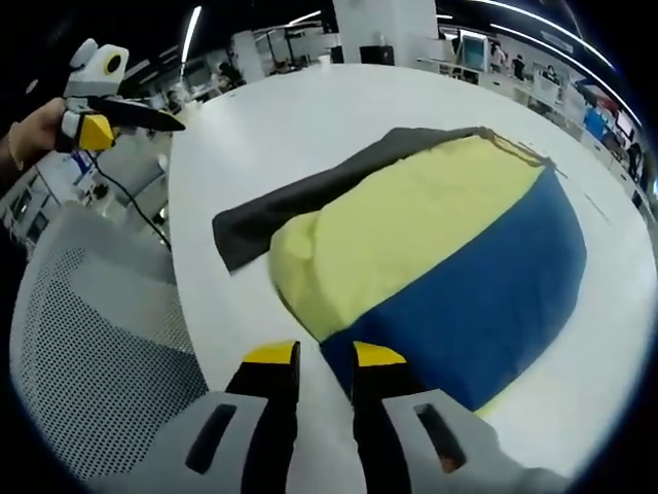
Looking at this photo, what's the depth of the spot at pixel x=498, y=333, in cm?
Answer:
I'd say 9.6 centimetres.
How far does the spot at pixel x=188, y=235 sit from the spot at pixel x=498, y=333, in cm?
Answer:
Somewhere around 30.6 centimetres.
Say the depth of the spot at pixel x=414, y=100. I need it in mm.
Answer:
Somewhere near 399 millimetres.
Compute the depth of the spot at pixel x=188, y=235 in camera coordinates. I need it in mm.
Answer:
The depth is 222 millimetres.
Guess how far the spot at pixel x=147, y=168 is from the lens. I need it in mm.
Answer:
Looks like 1105 millimetres.
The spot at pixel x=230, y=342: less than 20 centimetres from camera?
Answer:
yes
